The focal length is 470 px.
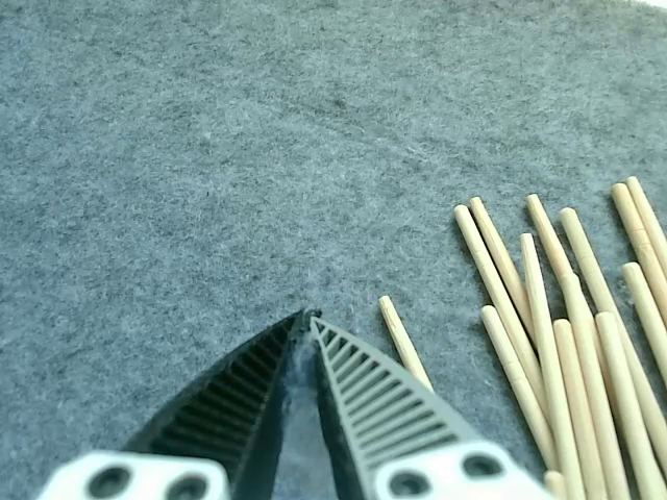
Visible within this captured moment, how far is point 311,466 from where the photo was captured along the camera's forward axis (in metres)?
0.15

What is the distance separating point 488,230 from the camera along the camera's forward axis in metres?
0.18

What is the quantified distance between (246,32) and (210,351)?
0.520ft

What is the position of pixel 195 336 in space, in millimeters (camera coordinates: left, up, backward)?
(51, -32, -172)

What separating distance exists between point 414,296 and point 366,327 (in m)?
0.02

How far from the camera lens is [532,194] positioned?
0.18 meters

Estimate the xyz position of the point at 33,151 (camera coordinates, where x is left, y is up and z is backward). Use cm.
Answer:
(13.7, 4.5, -21.5)

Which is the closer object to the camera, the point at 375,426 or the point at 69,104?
the point at 375,426

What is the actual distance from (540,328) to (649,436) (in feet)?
0.15

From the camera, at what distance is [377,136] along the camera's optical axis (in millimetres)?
201

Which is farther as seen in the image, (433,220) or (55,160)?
(55,160)

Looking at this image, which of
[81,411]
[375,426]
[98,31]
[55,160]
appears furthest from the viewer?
[98,31]

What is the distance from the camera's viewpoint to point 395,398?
96 millimetres

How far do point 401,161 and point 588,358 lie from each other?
0.10m

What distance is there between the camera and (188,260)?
18.5 centimetres

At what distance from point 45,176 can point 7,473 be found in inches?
4.75

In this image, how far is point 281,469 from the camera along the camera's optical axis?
0.15m

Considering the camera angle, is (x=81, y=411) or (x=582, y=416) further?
(x=81, y=411)

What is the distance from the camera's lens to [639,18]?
216 mm

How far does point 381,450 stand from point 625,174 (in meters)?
0.16

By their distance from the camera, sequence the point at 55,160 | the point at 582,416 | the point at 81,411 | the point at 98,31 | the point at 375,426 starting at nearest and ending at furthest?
the point at 375,426 → the point at 582,416 → the point at 81,411 → the point at 55,160 → the point at 98,31

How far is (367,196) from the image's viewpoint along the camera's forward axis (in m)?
0.19

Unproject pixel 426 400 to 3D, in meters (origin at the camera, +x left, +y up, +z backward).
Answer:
(-0.018, -0.030, -0.093)
